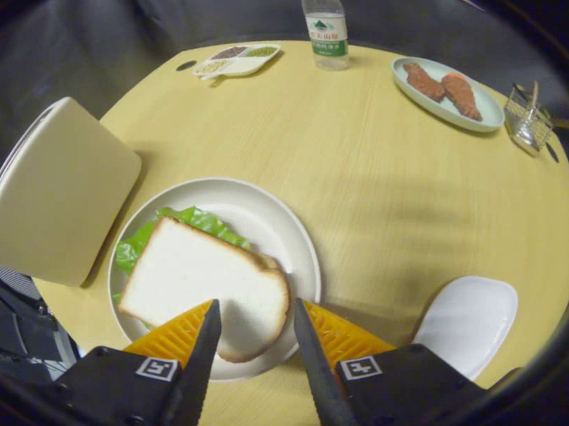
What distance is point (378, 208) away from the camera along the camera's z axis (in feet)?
0.698

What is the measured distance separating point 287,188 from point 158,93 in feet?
1.350

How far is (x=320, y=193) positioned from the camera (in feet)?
0.743

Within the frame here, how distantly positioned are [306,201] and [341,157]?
73 mm

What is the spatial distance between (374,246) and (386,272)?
0.029 m

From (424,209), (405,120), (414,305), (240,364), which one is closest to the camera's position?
(240,364)

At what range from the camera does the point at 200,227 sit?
197 millimetres

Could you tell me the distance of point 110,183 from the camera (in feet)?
0.744

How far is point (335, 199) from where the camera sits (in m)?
0.222

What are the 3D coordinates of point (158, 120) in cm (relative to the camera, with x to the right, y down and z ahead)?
(-21.3, -18.7, 33.0)

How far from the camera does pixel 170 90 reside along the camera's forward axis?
0.377 meters

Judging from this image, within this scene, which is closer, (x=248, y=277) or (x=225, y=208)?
(x=248, y=277)

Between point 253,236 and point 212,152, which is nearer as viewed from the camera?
point 253,236

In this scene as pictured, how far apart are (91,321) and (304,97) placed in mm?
462

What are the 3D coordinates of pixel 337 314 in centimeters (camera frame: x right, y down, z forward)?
(4.7, 9.8, 17.7)

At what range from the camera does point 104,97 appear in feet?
1.555

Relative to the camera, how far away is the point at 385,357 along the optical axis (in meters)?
0.067

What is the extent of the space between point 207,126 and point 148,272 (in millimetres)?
240

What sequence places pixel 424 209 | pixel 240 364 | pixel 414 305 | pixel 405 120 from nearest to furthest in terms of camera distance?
pixel 240 364 → pixel 414 305 → pixel 424 209 → pixel 405 120

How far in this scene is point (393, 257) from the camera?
19.1 cm

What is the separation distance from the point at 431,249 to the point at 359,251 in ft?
0.244

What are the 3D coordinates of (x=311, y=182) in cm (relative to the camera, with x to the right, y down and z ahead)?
(2.7, -3.5, 23.4)

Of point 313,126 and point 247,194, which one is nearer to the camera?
point 247,194
